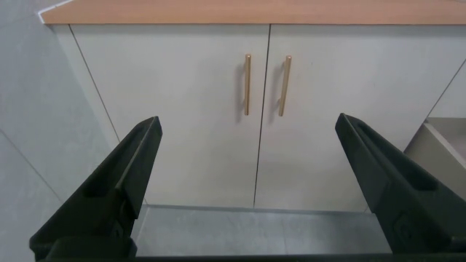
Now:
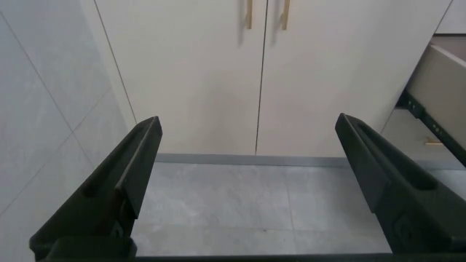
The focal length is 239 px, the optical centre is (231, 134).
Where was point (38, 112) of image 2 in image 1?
[40, 213]
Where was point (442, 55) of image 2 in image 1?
[433, 137]
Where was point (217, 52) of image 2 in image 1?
[215, 127]
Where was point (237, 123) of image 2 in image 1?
[235, 181]
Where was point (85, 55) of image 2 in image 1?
[85, 135]
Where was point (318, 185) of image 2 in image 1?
[315, 234]
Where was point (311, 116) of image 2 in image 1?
[308, 177]
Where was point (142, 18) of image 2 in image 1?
[141, 100]
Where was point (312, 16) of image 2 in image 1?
[308, 101]
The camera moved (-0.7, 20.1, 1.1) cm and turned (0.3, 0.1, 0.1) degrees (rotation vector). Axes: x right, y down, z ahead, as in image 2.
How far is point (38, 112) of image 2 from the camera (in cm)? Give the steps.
Same point in image 1: (40, 213)
Lens distortion: small
Corrected for the turn = (40, 213) rotated by (-0.3, -0.1, -0.1) degrees = (39, 215)
Parallax in y = 215 - 112 = 103 px
Pixels from centre = 215 - 134 = 81 px
Depth = (focal length × move down - pixels from centre × move ahead) / parallax = (239 × 20.1 - 81 × 1.1) / 103 = (4803.9 - 89.1) / 103 = 4714.8 / 103 = 45.8 cm
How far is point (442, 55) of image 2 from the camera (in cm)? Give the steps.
Same point in image 1: (433, 137)
Lens distortion: too large to triangulate
Depth by eye ≈ 55.9 cm
